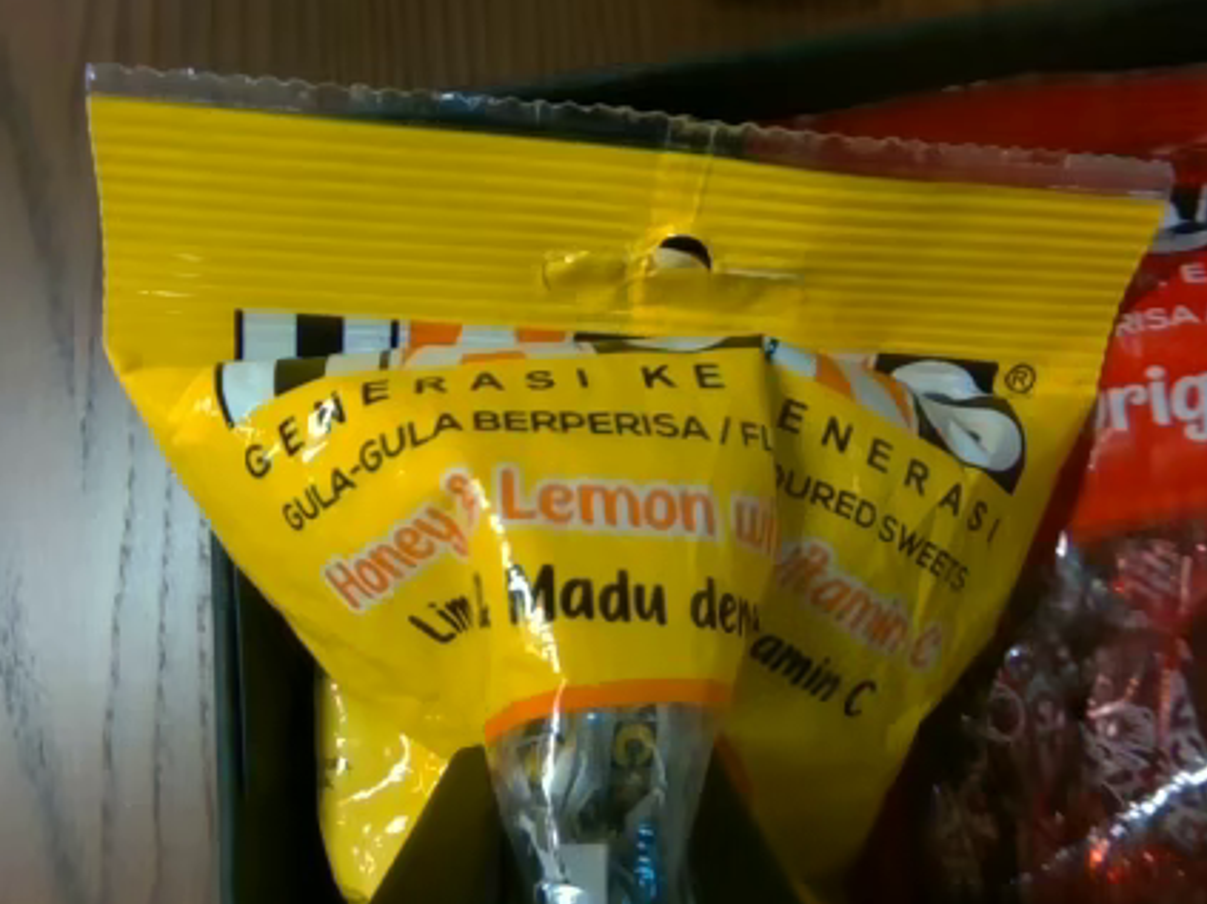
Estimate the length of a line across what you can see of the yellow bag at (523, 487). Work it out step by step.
Actual size: about 10.1 cm
Edges: (170, 453), (1027, 536)
Apparent size = sqrt((1027 - 170)^2 + (536 - 453)^2) = 861 px
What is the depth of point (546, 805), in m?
0.074
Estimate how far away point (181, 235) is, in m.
0.097
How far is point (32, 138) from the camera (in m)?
0.206
